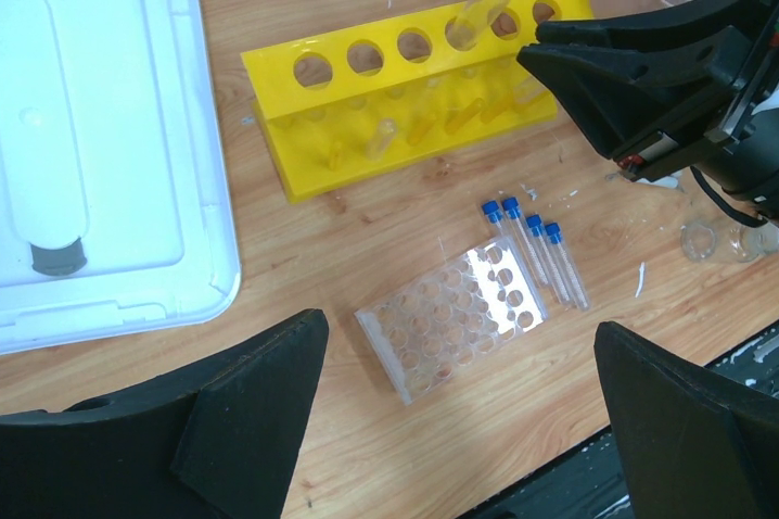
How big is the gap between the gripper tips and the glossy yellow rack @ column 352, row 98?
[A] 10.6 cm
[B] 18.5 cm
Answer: B
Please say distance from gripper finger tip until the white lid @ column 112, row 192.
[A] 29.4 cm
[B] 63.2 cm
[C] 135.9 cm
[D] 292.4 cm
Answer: A
